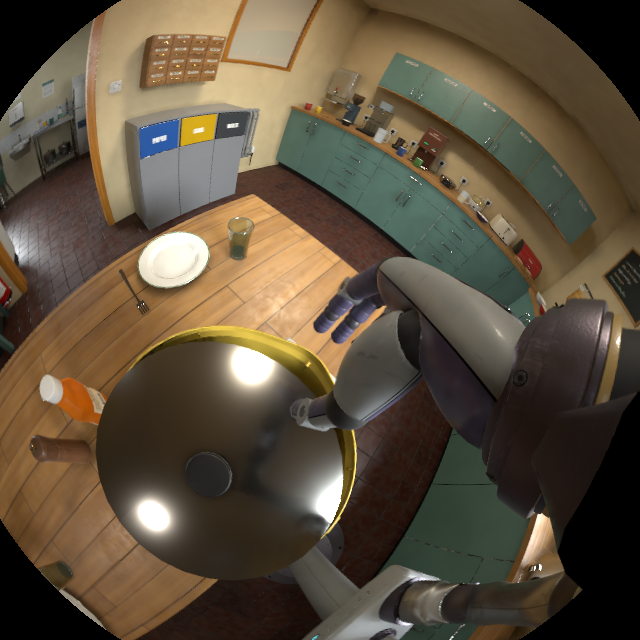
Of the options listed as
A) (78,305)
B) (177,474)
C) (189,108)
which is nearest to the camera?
(177,474)

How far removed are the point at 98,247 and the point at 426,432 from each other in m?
2.964

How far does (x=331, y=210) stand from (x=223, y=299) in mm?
2180

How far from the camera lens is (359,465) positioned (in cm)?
114.6

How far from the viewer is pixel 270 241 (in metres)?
0.707

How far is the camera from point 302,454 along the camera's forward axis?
19.2cm

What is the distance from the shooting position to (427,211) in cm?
189.2

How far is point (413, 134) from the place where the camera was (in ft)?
6.046

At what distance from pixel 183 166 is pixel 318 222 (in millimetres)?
1381

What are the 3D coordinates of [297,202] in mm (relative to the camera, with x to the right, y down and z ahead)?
(-242, -1262, 2210)

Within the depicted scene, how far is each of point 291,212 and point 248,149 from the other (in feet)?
3.398

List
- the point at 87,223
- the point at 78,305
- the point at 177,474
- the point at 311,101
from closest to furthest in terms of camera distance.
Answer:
the point at 177,474, the point at 78,305, the point at 87,223, the point at 311,101

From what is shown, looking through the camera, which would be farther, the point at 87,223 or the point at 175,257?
the point at 87,223

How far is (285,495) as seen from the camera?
16.4cm

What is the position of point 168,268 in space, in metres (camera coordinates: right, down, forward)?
(-0.422, -0.143, 0.524)

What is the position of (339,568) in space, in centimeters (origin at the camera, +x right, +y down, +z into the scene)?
(11.4, 145.2, 74.6)

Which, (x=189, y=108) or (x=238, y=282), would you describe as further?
(x=189, y=108)

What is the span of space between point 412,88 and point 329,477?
286.5 centimetres

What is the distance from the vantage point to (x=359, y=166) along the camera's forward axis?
198.1 centimetres

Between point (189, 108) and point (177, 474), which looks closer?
point (177, 474)

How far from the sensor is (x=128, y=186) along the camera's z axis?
1.192m

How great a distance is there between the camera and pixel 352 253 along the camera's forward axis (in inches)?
81.16

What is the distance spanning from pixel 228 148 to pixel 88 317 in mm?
1802
